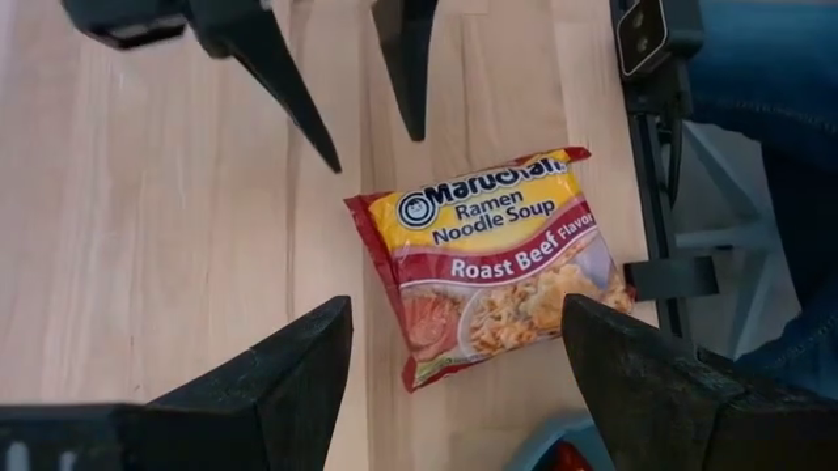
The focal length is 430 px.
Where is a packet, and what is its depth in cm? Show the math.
Location: (491, 267)
Edges: (387, 293), (597, 225)
Apparent span = sqrt((597 - 387)^2 + (293 - 225)^2) = 221 px
Real span ≈ 12.4 cm
Distance from the camera = focal length * real span / apparent span = 430 * 12.4 / 221 = 24.1 cm
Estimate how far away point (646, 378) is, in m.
0.072
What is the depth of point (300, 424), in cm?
7.1
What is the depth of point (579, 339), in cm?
9.5
